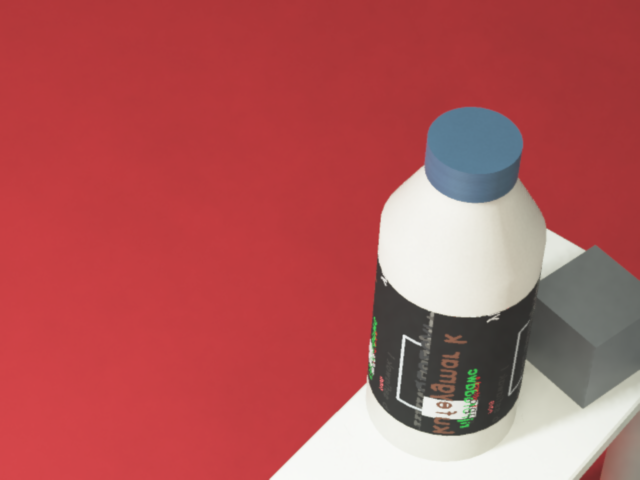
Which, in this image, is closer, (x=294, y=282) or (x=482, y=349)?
(x=482, y=349)

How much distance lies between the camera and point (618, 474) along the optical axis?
79.7cm

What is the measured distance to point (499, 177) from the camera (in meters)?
0.630

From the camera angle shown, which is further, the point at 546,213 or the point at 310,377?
the point at 546,213

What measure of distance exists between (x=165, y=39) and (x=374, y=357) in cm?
50.7

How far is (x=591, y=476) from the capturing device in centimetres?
97.2

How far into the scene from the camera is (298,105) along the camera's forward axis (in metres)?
1.138

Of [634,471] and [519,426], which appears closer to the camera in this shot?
[519,426]

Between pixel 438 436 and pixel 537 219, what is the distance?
92 millimetres

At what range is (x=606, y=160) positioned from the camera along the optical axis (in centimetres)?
111.8

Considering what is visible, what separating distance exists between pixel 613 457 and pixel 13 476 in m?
0.309

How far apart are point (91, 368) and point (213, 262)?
9.3 cm

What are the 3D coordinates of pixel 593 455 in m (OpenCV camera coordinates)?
(0.097, 0.076, 0.720)

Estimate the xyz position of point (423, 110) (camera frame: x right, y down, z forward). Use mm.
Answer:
(58, -73, 1139)

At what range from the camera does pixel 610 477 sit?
31.56 inches

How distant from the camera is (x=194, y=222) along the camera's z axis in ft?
3.526

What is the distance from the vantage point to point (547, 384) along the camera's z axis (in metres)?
0.740

